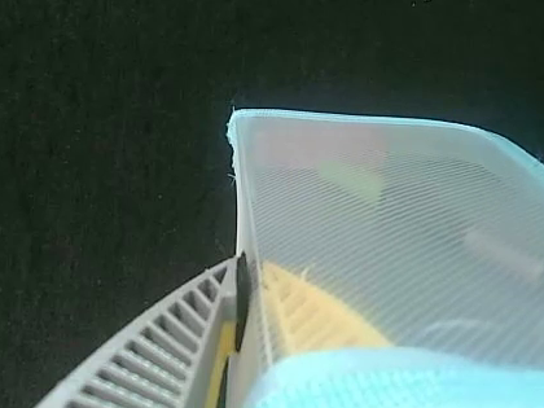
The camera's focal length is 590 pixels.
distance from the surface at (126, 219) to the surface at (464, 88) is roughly 7 in
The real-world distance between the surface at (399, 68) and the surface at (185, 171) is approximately 5 in.
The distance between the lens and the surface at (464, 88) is 11 in.
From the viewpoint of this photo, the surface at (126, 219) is 13 in away.
